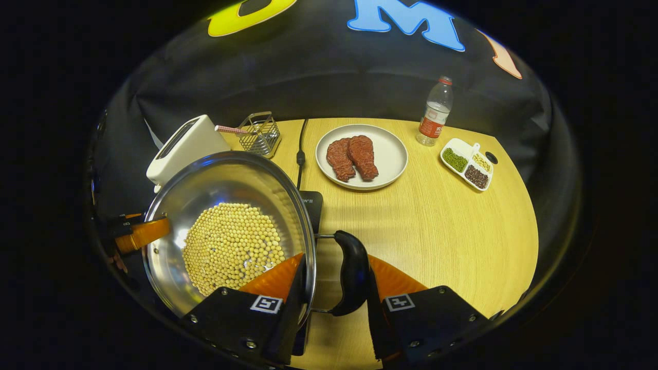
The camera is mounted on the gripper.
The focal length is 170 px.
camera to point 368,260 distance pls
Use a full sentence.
Relative to the camera, point 368,260 sits at a depth of 11.5 cm.

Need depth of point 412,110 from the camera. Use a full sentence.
Point 412,110 has a depth from the camera of 42.2 cm.

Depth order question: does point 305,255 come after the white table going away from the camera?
This image doesn't seem to have a white table in it.

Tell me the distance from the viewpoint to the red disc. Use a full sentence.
There isn't a red disc in this view.

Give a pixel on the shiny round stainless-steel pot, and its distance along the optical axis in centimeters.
231,185, 20.2 cm

